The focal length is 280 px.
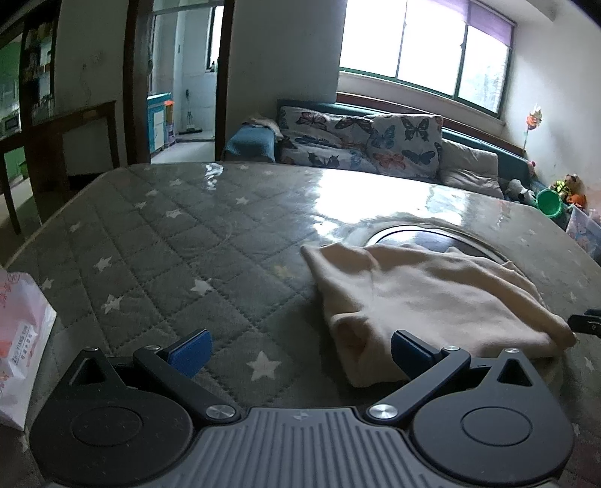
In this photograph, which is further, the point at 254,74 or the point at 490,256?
the point at 254,74

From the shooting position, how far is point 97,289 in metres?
0.22

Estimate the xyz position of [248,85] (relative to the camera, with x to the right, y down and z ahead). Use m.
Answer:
(-0.395, -1.281, 1.659)

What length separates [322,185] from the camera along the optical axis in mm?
479

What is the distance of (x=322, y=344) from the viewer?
0.21 meters

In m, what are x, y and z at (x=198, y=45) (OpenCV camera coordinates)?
(-1.594, -3.333, 3.012)

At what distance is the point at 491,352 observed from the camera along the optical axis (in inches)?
7.22

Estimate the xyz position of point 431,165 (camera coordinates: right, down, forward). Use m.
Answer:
(0.909, -0.714, 1.748)

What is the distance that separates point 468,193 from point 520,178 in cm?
213.4

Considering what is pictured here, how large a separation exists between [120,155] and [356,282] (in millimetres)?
2449

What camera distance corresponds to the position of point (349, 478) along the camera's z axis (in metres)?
0.04

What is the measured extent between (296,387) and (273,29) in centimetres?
212.9

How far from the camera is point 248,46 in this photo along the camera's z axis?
148.1cm

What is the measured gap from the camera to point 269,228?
1.123 feet

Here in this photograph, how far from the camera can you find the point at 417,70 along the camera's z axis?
2.15 meters

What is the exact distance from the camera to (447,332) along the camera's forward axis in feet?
0.65

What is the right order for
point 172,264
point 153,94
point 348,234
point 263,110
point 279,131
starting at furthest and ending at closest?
point 153,94 → point 263,110 → point 279,131 → point 348,234 → point 172,264

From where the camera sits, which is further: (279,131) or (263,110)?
(263,110)

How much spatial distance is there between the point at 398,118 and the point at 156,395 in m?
2.00

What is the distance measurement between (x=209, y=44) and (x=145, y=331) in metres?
4.59

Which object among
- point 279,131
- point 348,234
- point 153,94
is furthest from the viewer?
point 153,94

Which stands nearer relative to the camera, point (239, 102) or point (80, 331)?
point (80, 331)

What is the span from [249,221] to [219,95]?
6.088ft
